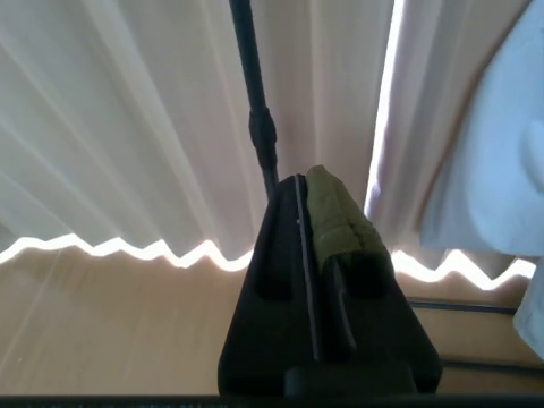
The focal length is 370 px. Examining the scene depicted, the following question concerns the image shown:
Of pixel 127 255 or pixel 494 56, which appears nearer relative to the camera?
pixel 494 56

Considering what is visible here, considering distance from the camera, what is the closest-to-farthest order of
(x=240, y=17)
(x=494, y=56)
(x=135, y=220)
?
(x=240, y=17)
(x=494, y=56)
(x=135, y=220)

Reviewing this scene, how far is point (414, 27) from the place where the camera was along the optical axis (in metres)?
0.506

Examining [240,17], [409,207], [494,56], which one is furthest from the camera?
[409,207]

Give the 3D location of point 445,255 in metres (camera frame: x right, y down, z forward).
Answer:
(0.549, 0.164, 1.155)

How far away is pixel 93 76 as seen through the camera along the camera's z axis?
0.700 metres

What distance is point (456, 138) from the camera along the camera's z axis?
0.672 meters

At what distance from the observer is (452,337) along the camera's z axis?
1.073m

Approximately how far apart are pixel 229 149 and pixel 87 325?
2.901 feet

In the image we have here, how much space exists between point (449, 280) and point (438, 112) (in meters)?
0.705

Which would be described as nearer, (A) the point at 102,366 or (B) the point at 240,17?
(B) the point at 240,17

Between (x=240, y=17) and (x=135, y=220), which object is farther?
(x=135, y=220)

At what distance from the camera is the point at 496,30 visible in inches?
20.33

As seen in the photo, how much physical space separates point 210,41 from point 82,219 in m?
0.840

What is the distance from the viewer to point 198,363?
1148mm

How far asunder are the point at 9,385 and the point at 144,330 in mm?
459

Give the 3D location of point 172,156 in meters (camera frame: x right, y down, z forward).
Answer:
(-0.232, -0.109, 0.864)

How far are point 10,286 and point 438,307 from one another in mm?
1538

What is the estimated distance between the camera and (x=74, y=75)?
69.4cm

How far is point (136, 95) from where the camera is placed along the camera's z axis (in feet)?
2.382

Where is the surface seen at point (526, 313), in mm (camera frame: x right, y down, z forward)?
(556, 240, 790)

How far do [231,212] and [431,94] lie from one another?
619mm

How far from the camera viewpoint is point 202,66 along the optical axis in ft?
2.192
